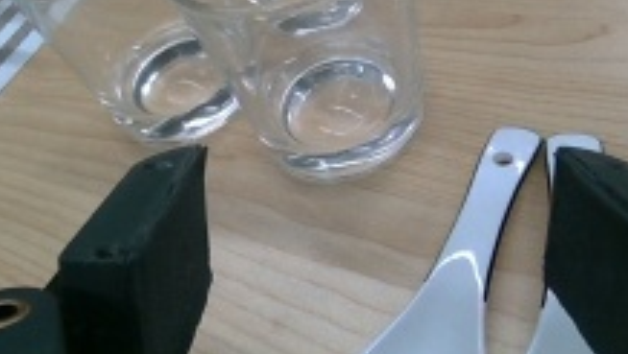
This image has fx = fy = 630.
The straight-line distance between the surface at 344,153 and the surface at 122,323 is 0.15 metres.
The camera sees the surface at 321,87 at a depth of 0.18 metres.
The direct distance between the surface at 531,346 and the surface at 456,153 works out to 0.08 metres.
distance from the surface at 105,182 to the surface at 321,87 is roughly 0.12 metres
The distance from the camera to the surface at 105,182 is 0.25 metres.
Along the camera's viewing axis, the surface at 344,153 is 0.21 metres out.
